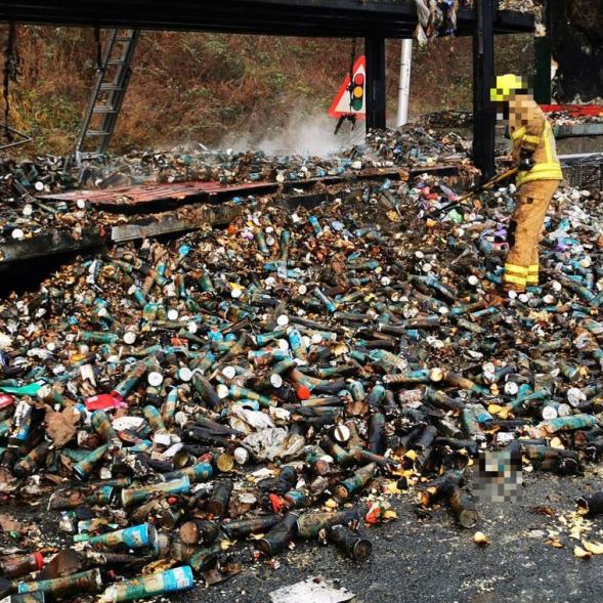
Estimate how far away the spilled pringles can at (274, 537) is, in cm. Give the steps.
Opposite edges: (259, 551), (297, 516)
Real size ≈ 23.4 cm
Size in the image = √((297 - 259)² + (551 - 516)²) = 52 px
Focal length ≈ 790 px
Distance from the camera = focal length × real size / size in the image = 790 × 23.4 / 52 = 355.5 cm
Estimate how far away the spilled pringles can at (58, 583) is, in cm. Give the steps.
Opposite edges: (16, 593), (101, 578)
Real size ≈ 35.2 cm
Size in the image = √((101 - 16)² + (593 - 578)²) = 86 px
Distance from the camera = focal length × real size / size in the image = 790 × 35.2 / 86 = 323.3 cm
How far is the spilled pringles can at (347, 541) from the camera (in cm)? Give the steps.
Opposite edges: (326, 527), (368, 558)
Real size ≈ 23.3 cm
Size in the image = √((368 - 326)² + (558 - 527)²) = 52 px
Distance from the camera = focal length × real size / size in the image = 790 × 23.3 / 52 = 354.0 cm
